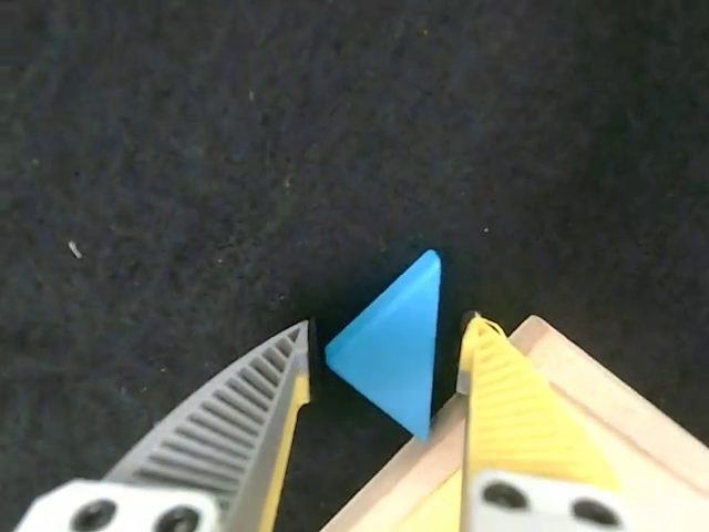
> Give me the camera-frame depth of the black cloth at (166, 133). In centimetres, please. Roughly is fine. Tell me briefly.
Roughly 9 cm.
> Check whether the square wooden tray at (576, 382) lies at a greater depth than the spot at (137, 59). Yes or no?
yes
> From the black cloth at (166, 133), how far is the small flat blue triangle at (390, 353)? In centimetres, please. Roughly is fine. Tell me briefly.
Straight line: 6 cm.
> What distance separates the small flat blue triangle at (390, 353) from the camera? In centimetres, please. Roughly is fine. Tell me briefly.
I'd estimate 11 cm.
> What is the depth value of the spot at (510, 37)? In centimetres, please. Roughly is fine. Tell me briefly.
Around 9 cm.
